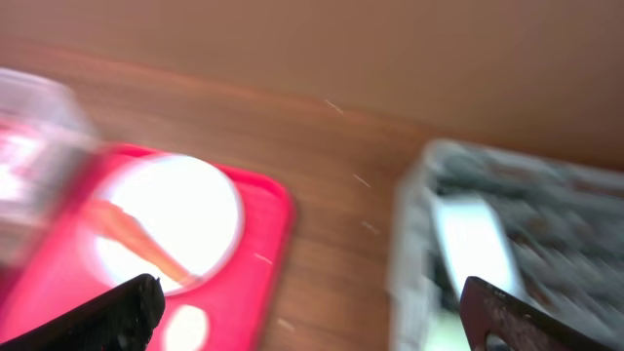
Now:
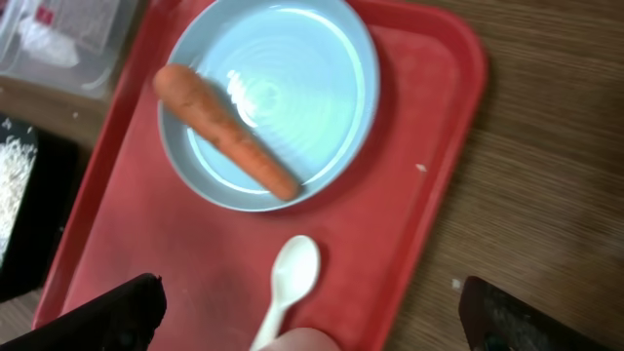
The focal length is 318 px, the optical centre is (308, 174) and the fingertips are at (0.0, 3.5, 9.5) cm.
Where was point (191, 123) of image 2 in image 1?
[117, 237]
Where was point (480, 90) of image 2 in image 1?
[290, 216]
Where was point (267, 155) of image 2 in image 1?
[169, 256]
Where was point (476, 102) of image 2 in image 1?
[289, 222]
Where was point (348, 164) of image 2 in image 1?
[224, 258]
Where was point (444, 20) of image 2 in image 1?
[269, 181]
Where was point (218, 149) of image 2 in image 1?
[137, 253]
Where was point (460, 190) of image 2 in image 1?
[289, 270]
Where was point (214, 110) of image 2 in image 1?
[133, 228]
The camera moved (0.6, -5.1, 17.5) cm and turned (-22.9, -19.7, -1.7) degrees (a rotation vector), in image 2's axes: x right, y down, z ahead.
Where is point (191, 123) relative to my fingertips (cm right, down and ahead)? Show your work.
In image 1: (117, 237)
Lens distortion: small
With the camera's turn undone = (117, 237) rotated by (22.9, 19.7, 1.7) degrees = (245, 104)
Shift in x = 245 - 191 = 54 px
Pixels from centre = 245 - 308 = -63 px
Depth = (focal length * move right - pixels from centre * move ahead) / shift = (318 * 0.6 - (-63) * 17.5) / 54 = (190.8 - (-1102.5)) / 54 = 1293.3 / 54 = 23.9 cm
Right of the camera = (x - centre x) * depth / focal length = (191 - 308) * 23.9 / 318 = -8.8 cm
Down from the camera = (y - centre y) * depth / focal length = (123 - 174) * 23.9 / 318 = -3.8 cm
Offset = (right, down, depth) - fingertips = (-8.8, -3.8, 23.9) - (0.0, 3.5, 9.5) = (-8.8, -7.3, 14.4) cm
Would closing now pinch that exact spot? no
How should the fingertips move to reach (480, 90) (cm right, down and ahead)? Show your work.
In image 1: (290, 216)
Lens distortion: small
With the camera's turn undone = (290, 216) rotated by (22.9, 19.7, 1.7) degrees = (405, 85)
Shift in x = 405 - 480 = -75 px
Pixels from centre = 405 - 308 = 97 px
Depth = (focal length * move right - pixels from centre * move ahead) / shift = (318 * 0.6 - 97 * 17.5) / (-75) = (190.8 - 1697.5) / (-75) = -1506.7 / (-75) = 20.1 cm
Right of the camera ≈ 11.0 cm
Down from the camera ≈ -5.4 cm
Offset = (right, down, depth) - fingertips = (11.0, -5.4, 20.1) - (0.0, 3.5, 9.5) = (11.0, -8.9, 10.6) cm
Would closing now pinch that exact spot? no
